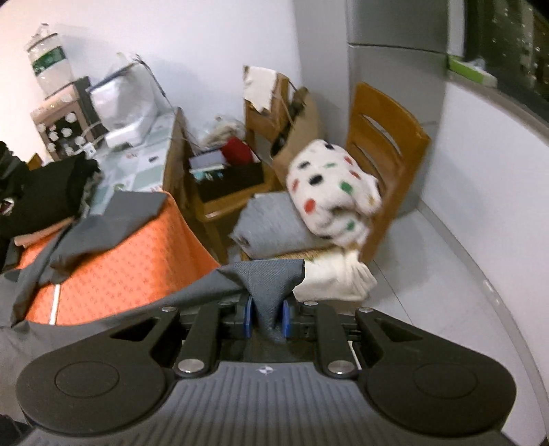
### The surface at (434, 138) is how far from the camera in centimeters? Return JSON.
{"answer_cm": 108.2}

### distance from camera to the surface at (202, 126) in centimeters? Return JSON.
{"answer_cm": 123.7}

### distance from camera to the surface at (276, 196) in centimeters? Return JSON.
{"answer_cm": 91.5}

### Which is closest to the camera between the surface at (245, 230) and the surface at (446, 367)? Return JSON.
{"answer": "surface at (446, 367)"}

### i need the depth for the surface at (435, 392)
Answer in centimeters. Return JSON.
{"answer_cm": 4.0}

